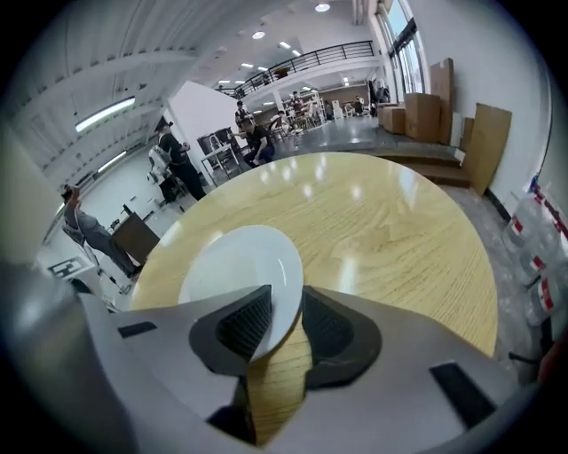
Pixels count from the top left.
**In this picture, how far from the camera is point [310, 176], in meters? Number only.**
0.250

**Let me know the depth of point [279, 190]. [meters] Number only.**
0.247

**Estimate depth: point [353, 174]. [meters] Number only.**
0.214

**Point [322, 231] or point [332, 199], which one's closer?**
point [322, 231]

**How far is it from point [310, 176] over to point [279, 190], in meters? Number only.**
0.066

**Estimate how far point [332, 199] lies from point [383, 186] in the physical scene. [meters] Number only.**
0.082

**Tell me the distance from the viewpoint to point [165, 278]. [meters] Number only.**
0.166

